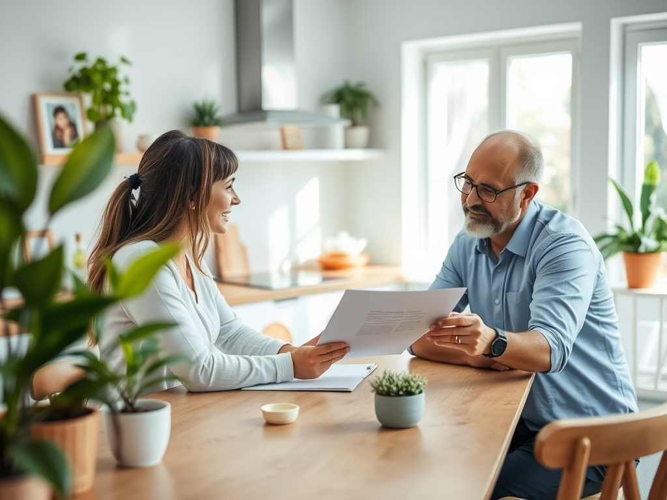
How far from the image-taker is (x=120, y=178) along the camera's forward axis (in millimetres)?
3740

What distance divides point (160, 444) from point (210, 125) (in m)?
2.94

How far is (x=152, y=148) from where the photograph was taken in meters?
1.99

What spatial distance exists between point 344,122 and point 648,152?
1679 mm

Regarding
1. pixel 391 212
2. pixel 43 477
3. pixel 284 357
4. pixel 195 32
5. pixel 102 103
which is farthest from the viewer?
pixel 391 212

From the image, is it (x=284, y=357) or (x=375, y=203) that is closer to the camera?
(x=284, y=357)

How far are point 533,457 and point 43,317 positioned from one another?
137cm

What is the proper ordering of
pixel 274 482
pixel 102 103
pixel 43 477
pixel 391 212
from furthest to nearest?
pixel 391 212
pixel 102 103
pixel 274 482
pixel 43 477

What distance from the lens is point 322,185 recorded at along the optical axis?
4797 mm

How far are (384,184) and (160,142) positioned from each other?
9.61 feet

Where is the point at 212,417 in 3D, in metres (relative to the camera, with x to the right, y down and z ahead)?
(-0.25, 0.34, 1.53)

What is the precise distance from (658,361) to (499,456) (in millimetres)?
2781

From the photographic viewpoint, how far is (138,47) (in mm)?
3740

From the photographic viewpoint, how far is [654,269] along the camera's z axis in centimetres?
370

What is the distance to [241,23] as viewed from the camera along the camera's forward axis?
165 inches

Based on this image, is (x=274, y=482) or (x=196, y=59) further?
(x=196, y=59)

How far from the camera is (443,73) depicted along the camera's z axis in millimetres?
4715

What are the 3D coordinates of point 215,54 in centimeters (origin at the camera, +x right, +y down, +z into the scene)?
(-66, -108, 413)

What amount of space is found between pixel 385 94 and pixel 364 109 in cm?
18

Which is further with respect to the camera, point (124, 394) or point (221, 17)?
point (221, 17)

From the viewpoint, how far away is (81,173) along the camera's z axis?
0.90 metres

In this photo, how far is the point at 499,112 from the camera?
4.50 metres

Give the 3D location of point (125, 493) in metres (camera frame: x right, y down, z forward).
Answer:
(-0.31, 0.37, 1.12)
